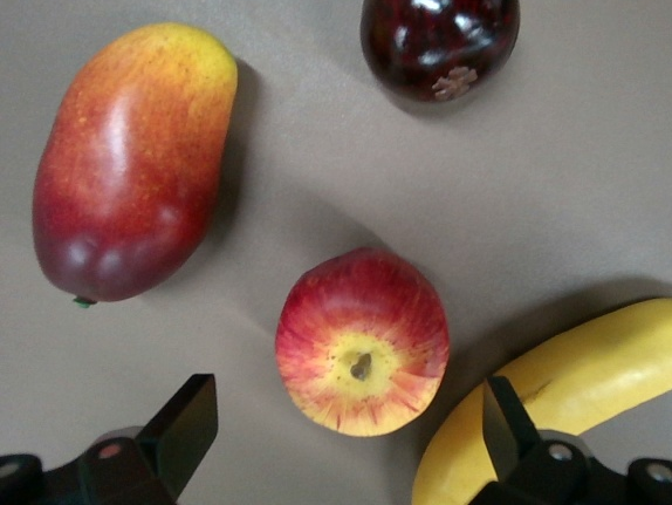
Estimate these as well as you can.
the banana @ (638, 352) approach depth from fingertips (centimetres): 3.0
gripper tip distance to the fruit @ (363, 343) (centimetres): 2.1
shift to point the jaws at the banana @ (638, 352) (centimetres; count right and down as positive): [12.2, -0.7]
